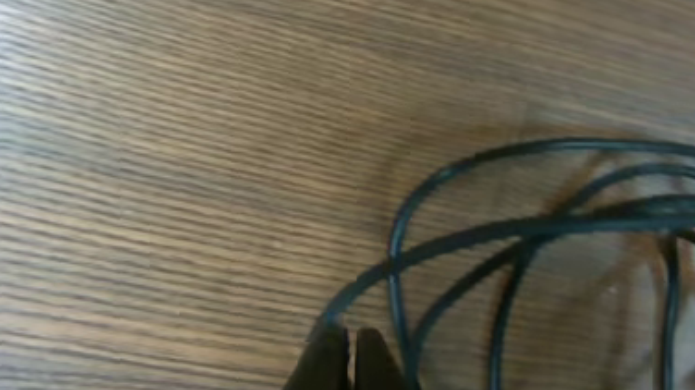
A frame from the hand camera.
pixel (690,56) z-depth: 19.8cm
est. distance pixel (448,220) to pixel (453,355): 4.2cm
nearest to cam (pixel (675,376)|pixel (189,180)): Pixel (189,180)
